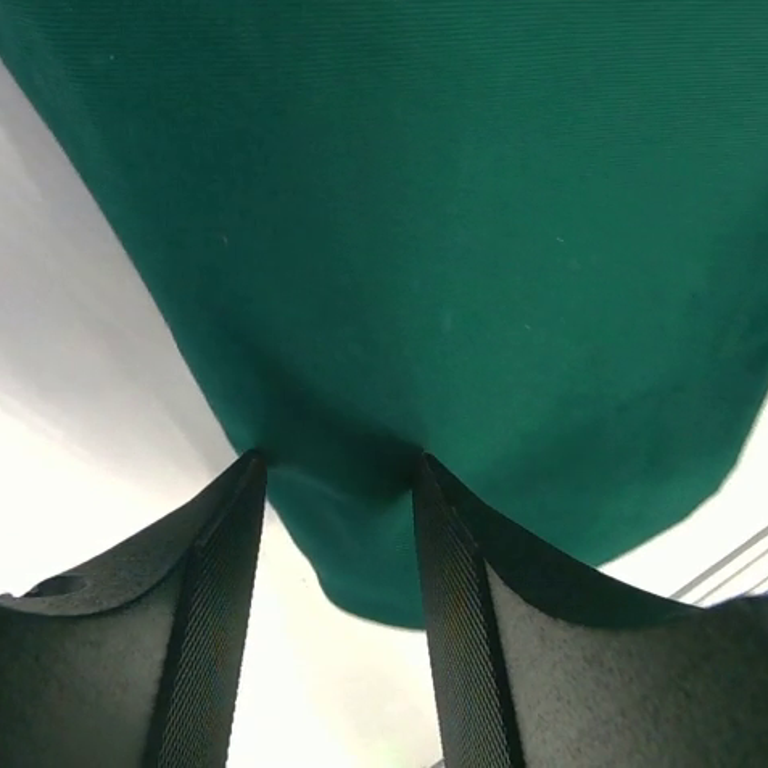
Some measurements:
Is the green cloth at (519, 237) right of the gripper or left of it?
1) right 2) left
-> 1
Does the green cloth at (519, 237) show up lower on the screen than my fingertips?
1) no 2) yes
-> 1
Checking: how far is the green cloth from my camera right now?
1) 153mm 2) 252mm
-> 1
